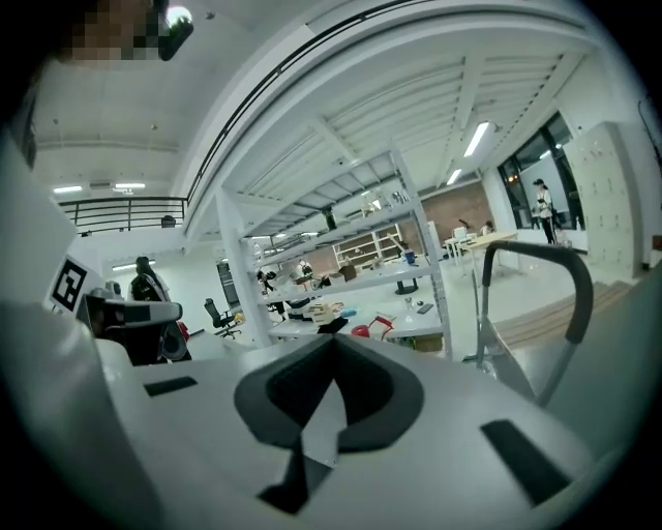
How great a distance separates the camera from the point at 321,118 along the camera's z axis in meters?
1.437

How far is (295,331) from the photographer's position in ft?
5.211

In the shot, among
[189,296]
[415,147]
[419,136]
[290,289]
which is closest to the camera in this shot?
[290,289]

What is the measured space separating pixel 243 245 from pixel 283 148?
56.97 inches

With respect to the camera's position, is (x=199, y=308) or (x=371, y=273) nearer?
(x=371, y=273)

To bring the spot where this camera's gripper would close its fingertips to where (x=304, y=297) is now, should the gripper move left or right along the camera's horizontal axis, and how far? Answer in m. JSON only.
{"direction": "left", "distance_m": 0.254}

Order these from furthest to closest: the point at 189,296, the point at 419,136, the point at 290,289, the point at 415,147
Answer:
the point at 189,296 > the point at 415,147 > the point at 419,136 > the point at 290,289

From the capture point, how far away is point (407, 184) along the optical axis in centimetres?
86.4

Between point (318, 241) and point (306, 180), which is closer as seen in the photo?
point (318, 241)

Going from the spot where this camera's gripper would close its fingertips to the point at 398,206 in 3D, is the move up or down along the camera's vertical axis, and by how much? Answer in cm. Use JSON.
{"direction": "up", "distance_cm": 38.2}

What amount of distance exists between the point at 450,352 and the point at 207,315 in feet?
19.383

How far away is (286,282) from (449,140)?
382.1 centimetres

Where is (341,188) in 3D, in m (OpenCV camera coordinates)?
(0.087, -0.672, 1.419)

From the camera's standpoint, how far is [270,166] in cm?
212.4

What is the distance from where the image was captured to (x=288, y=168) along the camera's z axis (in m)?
2.317

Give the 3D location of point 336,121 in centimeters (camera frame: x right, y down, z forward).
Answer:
(4.9, -174.9, 160.6)

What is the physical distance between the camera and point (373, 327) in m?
1.197

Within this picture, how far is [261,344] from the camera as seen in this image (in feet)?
5.780

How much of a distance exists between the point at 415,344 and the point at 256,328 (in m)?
1.799

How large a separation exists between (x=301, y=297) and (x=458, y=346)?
1.747 m

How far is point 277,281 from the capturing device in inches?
69.78

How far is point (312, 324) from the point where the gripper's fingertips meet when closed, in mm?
1699

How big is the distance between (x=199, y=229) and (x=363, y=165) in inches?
135.29

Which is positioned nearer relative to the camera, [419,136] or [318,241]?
[318,241]

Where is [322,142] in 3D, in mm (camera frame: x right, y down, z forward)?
(-153, -1683, 1942)

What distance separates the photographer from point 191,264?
157.61 inches

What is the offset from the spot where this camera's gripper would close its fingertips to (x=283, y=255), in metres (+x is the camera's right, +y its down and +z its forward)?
(-0.458, -0.089, 1.335)
